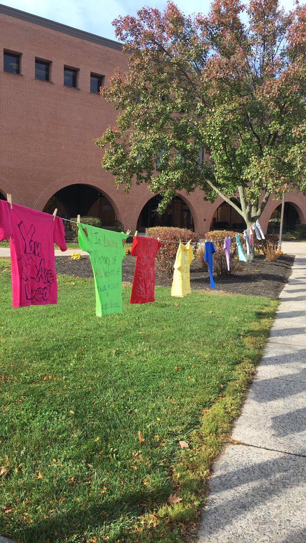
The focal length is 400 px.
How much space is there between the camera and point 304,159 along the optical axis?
10570mm

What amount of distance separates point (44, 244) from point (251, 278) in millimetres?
9165

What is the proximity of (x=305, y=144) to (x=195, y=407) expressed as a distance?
8.84 meters

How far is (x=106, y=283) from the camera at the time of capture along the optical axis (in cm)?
457

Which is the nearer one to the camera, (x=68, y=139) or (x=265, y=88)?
(x=265, y=88)

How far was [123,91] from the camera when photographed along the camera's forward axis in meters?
13.8

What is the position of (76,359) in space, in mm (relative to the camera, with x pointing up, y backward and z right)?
(-1097, -4965, -948)

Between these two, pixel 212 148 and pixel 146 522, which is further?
pixel 212 148

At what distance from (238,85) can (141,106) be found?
320 centimetres

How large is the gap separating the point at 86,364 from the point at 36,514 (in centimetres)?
240

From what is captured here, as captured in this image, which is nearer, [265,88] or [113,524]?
[113,524]

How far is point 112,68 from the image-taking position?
2455 centimetres

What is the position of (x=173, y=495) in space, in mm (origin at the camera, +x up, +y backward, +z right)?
(-1500, -2670, 137)

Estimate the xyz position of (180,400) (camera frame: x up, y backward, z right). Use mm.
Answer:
(-1284, -3957, 274)

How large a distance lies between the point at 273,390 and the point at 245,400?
0.43 m

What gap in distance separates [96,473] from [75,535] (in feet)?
1.75

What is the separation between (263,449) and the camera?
3.26 m

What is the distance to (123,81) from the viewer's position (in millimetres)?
13875

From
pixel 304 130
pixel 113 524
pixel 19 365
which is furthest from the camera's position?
pixel 304 130

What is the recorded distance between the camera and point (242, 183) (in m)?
13.4

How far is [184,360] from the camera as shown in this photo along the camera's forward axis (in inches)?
198

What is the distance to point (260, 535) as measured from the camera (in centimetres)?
237

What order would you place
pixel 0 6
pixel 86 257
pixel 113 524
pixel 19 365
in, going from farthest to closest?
pixel 0 6 → pixel 86 257 → pixel 19 365 → pixel 113 524
